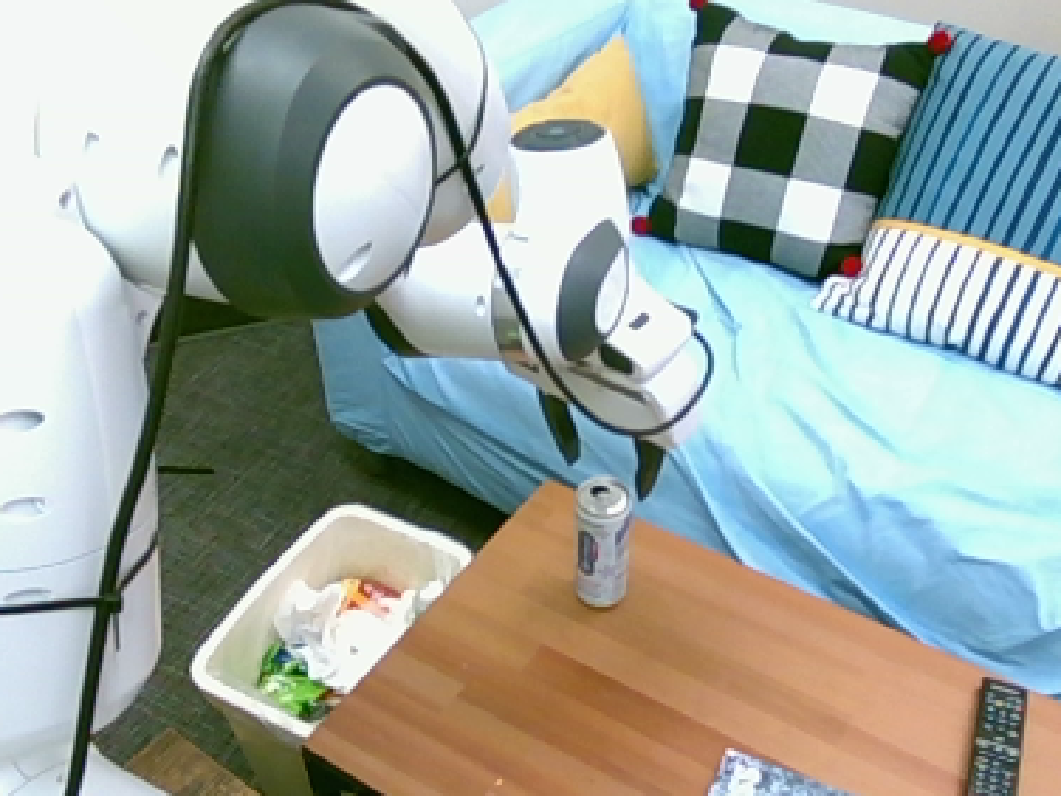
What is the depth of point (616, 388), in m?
0.911
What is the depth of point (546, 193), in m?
0.757
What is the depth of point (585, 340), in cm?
76.1
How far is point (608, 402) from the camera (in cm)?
93.2
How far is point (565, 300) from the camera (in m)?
0.738
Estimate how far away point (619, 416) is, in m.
0.933
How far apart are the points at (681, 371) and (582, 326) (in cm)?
14.8
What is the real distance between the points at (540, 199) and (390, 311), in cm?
12.7
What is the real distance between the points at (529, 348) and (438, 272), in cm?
8.0
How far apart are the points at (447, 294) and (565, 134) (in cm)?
13.8
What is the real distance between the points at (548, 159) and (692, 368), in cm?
20.7
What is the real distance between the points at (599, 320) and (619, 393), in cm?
15.5
